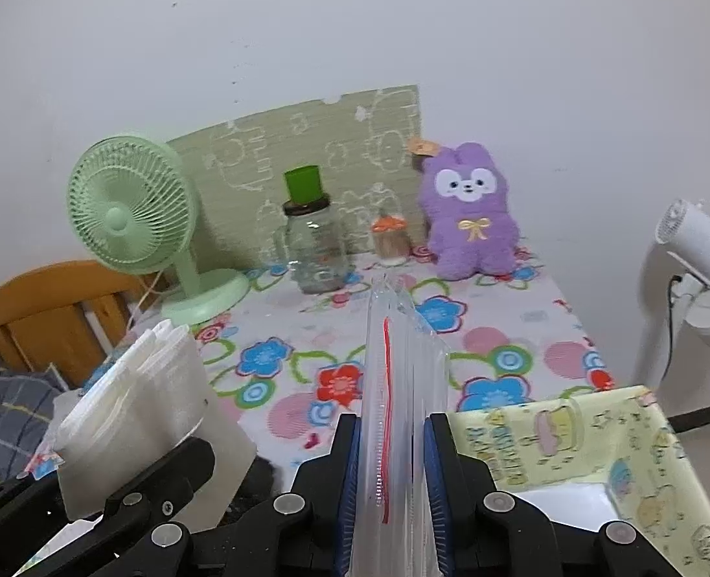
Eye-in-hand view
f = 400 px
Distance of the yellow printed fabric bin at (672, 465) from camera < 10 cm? no
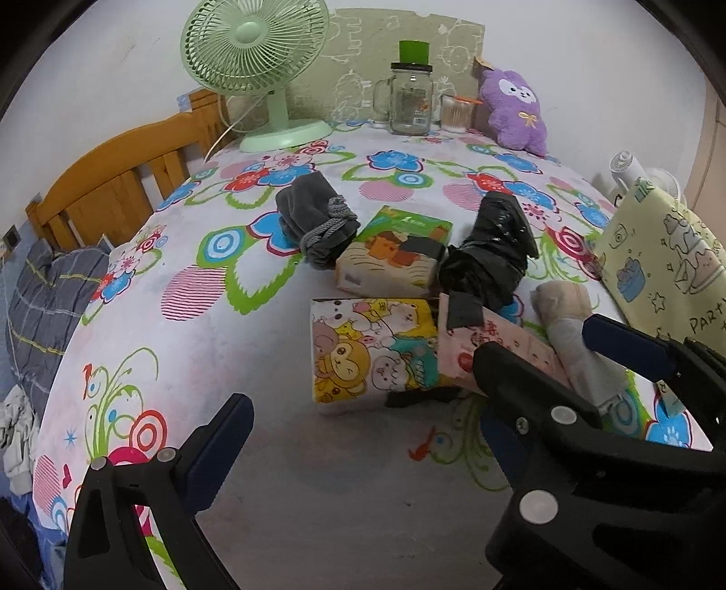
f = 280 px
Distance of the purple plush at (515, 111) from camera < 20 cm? no
